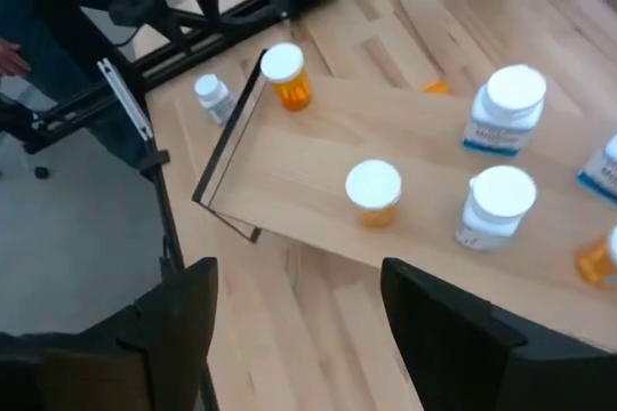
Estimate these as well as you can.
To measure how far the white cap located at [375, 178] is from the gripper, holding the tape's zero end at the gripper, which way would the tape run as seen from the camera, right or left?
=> right
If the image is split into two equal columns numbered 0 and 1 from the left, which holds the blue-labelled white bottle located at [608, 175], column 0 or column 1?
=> column 1
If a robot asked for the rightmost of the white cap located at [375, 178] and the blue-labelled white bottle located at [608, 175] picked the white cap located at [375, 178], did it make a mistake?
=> yes
